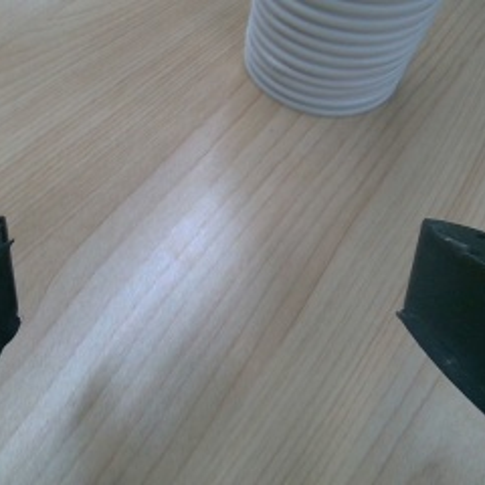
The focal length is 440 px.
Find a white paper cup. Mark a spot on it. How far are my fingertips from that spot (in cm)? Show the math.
Where the fingertips would meet: pixel (223, 250), depth ≈ 11.2 cm
White paper cup: pixel (330, 49), depth ≈ 16.5 cm
Ahead = object depth - fingertip depth = 16.5 - 11.2 = 5.3 cm
Right of the fingertips ≈ 4.5 cm
Down from the fingertips ≈ -7.5 cm
Distance = sqrt(ahead^2 + right^2 + down^2) = sqrt(5.3^2 + 4.5^2 + (-7.5)^2) = 10.2 cm
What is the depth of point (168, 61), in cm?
20.6
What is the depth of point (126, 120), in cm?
18.7
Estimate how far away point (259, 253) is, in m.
0.158
